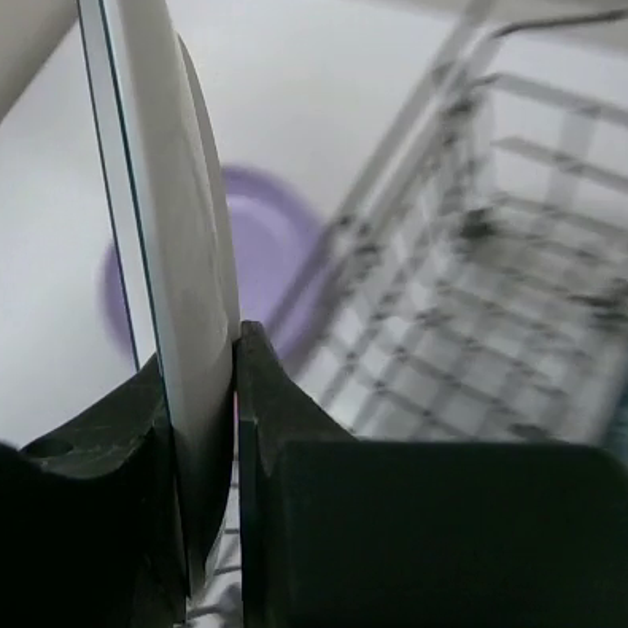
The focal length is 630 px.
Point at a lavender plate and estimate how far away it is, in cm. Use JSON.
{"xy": [275, 232], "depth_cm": 55.3}
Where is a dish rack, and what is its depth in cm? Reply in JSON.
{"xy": [512, 237], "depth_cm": 48.7}
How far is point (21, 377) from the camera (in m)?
0.60
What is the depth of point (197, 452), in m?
0.09
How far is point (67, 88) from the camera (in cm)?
74.7
